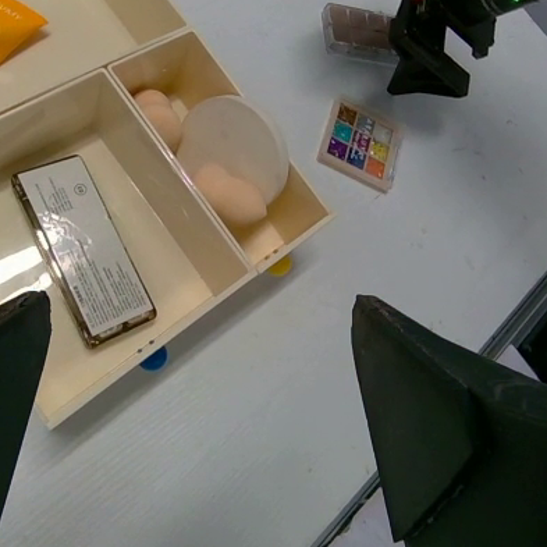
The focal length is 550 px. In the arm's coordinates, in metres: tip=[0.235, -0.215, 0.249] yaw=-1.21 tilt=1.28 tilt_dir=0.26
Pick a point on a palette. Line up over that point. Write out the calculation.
Palette: at (362, 141)
Spot straight below the gripper: (111, 378)
Error right in the image: about 0.213 m
Error up in the image: about 0.224 m
Image right, in the arm's axes = (cos(yaw), sin(yaw)) = (cos(-1.21), sin(-1.21)) = (0.353, -0.936)
Image up, in the arm's axes = (-sin(yaw), cos(yaw)) = (0.936, 0.353)
Move = error right * image right + error up * image up = 0.213 * (0.353, -0.936) + 0.224 * (0.936, 0.353) = (0.285, -0.120) m
Goal = tip + move = (0.235, -0.215) + (0.285, -0.120) = (0.520, -0.335) m
Distance to move = sqrt(0.285^2 + (-0.120)^2) = 0.309 m
Already lined up (within 0.02 m)? 0.309 >= 0.02, so no
